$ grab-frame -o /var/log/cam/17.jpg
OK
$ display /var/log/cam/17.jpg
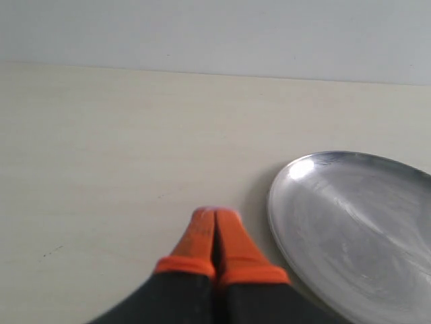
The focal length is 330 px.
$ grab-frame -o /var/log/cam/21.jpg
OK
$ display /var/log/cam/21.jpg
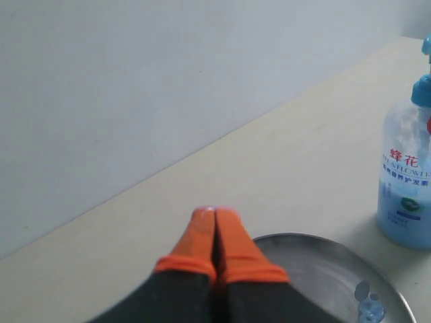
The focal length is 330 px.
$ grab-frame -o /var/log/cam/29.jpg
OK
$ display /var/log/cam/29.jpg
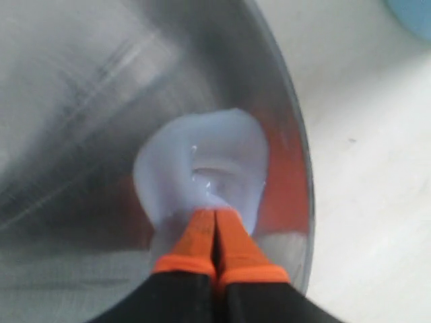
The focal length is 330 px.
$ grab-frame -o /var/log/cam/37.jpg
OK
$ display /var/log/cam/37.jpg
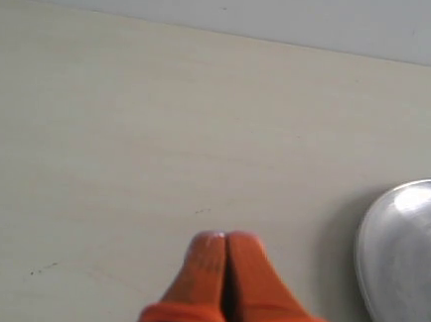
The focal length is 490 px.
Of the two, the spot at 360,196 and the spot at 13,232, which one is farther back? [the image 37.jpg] the spot at 360,196
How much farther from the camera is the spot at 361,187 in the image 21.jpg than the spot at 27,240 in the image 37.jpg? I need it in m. 0.20 m
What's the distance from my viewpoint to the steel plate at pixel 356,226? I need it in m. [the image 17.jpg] 0.37 m
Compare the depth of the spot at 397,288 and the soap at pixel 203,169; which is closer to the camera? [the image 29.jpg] the soap at pixel 203,169
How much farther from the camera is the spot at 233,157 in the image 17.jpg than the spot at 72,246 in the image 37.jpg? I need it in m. 0.11 m
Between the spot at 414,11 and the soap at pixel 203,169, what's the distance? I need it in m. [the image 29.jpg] 0.10 m
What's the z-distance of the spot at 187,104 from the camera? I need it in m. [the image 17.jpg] 0.55 m
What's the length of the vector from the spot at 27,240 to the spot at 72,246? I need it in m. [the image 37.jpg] 0.03 m
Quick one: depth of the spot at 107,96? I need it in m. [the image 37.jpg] 0.49 m
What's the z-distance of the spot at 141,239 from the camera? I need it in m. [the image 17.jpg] 0.32 m
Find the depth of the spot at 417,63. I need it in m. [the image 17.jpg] 0.68 m
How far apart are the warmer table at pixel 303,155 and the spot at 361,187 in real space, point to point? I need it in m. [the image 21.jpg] 0.13 m
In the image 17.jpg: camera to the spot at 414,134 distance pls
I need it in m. 0.54 m
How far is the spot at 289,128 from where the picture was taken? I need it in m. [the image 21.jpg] 0.71 m
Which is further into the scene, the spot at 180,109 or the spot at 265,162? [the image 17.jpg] the spot at 180,109
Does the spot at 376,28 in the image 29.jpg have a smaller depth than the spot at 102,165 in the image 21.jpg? yes
